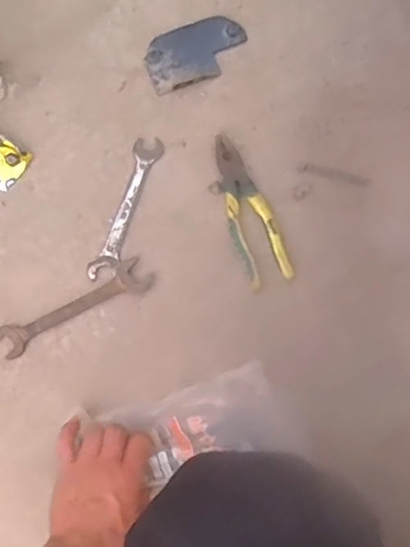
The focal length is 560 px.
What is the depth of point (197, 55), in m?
0.72
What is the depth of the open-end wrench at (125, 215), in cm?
69.1
